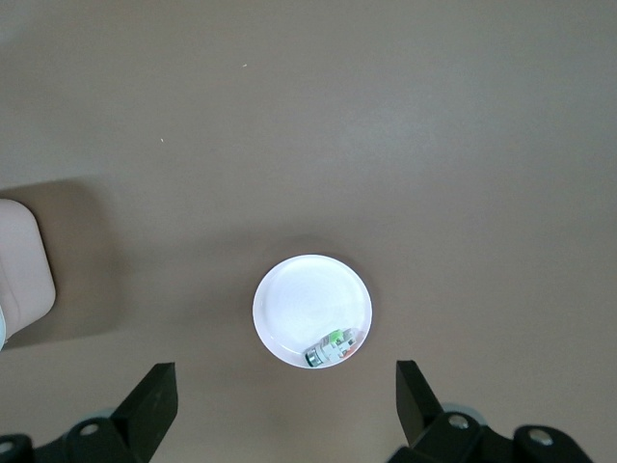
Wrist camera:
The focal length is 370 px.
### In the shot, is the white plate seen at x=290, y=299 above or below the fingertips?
above

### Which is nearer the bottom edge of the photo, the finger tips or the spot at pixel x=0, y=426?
the spot at pixel x=0, y=426

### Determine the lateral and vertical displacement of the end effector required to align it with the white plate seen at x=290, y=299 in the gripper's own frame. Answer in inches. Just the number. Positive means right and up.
[-0.7, -3.7]

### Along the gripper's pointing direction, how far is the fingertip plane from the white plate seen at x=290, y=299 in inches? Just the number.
16.4

